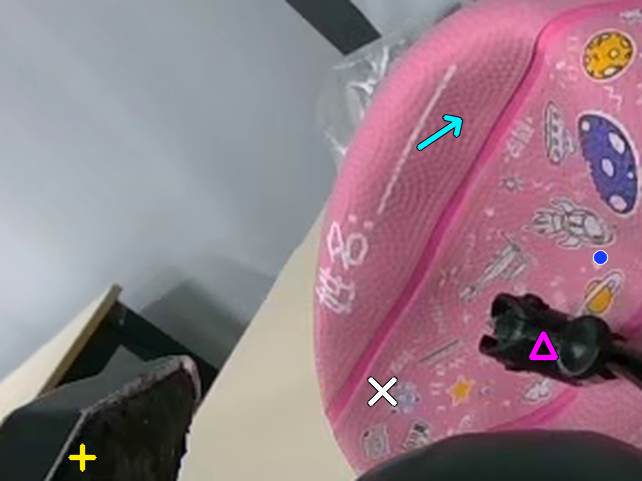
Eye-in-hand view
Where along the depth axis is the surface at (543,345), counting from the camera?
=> 20.1 centimeters.
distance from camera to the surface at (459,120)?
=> 22.8 centimeters.
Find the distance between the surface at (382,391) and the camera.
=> 26.6 centimeters.
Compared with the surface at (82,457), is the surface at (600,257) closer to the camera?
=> Nope.
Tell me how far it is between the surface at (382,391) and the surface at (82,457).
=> 20.2 centimeters.
